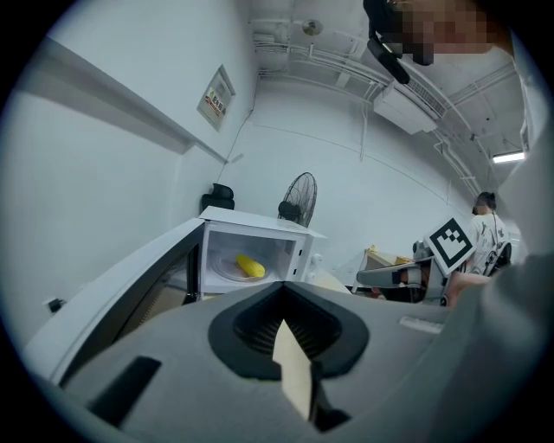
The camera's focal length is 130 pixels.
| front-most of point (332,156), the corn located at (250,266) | The corn located at (250,266). |
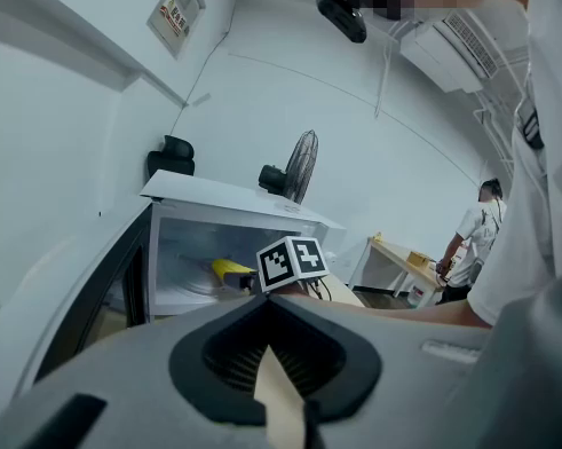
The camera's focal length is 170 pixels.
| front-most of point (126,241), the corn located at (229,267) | Point (126,241). |
